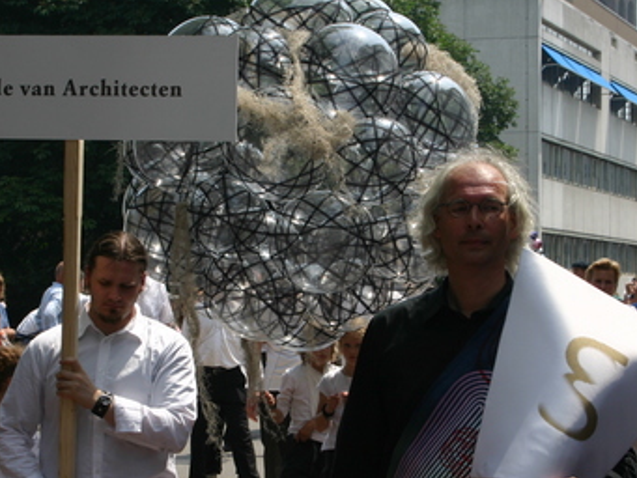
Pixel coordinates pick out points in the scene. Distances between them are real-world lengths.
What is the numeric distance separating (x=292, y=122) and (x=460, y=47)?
38.0m

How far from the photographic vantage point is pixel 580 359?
3.27 meters

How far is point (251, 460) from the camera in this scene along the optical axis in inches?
449

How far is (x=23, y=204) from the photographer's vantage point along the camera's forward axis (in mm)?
29420

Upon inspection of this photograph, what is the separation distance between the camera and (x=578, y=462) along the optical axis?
127 inches

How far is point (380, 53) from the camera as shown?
664 cm

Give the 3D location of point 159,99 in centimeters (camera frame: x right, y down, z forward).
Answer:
(-55, -48, 493)

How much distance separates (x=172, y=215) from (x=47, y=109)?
5.38 ft

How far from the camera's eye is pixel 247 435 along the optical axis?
11.4 m

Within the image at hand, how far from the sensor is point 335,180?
638 cm

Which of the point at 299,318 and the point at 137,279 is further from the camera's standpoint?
the point at 299,318

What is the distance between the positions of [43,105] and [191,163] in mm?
1574

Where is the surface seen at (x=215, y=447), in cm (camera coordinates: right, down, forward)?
(-88, 177, 1200)

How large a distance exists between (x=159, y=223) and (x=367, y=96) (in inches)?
44.4

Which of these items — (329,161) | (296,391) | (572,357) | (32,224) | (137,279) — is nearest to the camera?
(572,357)

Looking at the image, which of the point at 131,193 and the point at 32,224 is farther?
the point at 32,224

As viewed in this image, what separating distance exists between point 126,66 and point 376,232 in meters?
1.87

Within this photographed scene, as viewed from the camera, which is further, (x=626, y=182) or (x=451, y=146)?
(x=626, y=182)

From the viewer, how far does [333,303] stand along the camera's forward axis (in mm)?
6568

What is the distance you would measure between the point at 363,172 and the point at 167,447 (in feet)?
6.79

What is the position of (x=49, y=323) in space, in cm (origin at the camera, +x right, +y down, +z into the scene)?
(-215, 68, 1126)

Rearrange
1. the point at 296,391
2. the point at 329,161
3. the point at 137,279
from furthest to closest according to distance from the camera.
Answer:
the point at 296,391
the point at 329,161
the point at 137,279

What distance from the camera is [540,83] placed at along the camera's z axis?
55.4 metres
